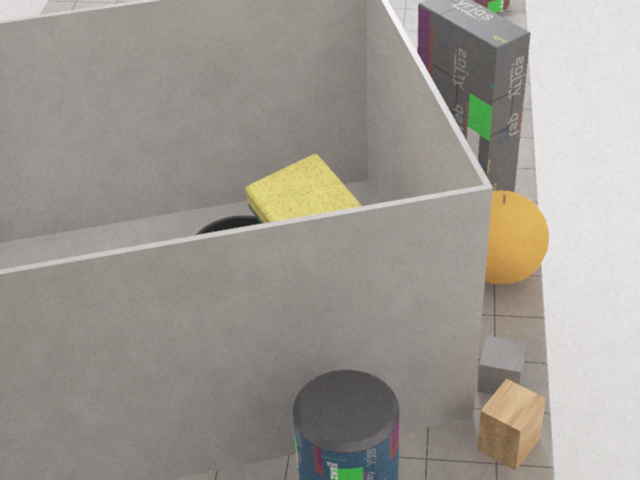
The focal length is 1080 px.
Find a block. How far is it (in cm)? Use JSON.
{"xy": [500, 363], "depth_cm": 80.6}
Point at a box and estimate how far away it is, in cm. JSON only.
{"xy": [478, 79], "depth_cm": 88.2}
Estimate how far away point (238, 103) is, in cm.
93.5
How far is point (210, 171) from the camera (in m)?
0.976
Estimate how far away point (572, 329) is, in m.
2.026
